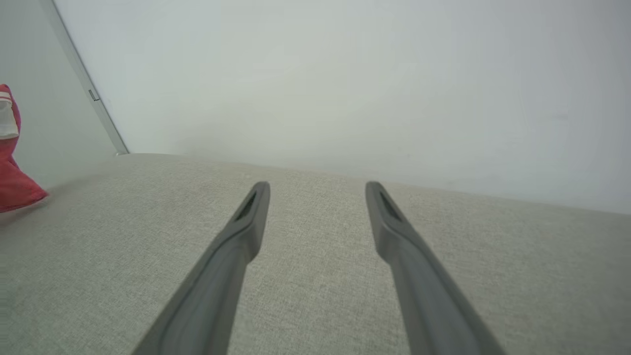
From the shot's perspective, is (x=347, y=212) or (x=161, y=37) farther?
(x=161, y=37)

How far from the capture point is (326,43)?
0.449m

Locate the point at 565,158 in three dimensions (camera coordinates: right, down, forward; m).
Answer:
(0.440, -0.029, 0.402)

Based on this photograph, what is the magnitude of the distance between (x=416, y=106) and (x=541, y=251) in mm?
303

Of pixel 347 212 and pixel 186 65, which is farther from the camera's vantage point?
pixel 186 65

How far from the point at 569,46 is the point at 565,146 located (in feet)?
0.540

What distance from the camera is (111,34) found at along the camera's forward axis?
2.034ft

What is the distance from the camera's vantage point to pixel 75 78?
0.700 metres

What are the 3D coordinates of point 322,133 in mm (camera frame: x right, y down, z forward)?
(17, -93, 545)

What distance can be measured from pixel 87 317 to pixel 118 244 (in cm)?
9.2

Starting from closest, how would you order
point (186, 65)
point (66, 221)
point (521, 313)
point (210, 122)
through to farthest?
point (521, 313), point (66, 221), point (186, 65), point (210, 122)

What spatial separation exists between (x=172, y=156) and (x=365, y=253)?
481mm

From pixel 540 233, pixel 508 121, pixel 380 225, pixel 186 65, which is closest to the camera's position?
pixel 380 225

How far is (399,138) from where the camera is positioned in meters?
0.489

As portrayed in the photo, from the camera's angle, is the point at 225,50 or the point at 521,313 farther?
the point at 225,50

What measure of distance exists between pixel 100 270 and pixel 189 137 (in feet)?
1.749

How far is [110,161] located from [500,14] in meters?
0.794

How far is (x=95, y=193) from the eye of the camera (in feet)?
1.276

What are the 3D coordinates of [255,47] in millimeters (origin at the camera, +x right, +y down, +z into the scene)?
(-124, -267, 501)

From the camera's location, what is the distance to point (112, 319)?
198 millimetres

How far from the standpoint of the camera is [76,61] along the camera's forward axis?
695mm

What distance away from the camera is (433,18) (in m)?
0.375

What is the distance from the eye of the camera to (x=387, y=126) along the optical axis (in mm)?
487
